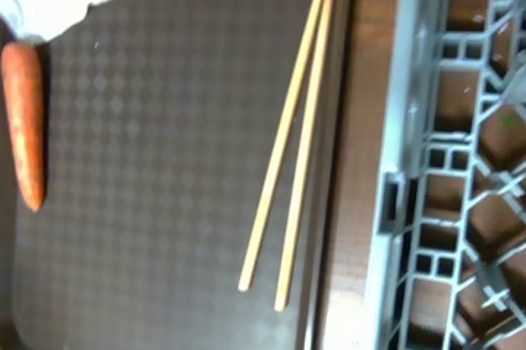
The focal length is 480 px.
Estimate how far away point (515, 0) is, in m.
0.265
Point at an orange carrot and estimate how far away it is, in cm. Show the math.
Location: (22, 82)
Opposite edges: (19, 43), (33, 210)
Apparent size = √((33 - 19)² + (210 - 43)²) = 168 px
Physical size ≈ 13.6 cm
Depth = focal length × physical size / apparent size = 480 × 13.6 / 168 = 38.9 cm
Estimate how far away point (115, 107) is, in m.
0.382
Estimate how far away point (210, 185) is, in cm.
36.0
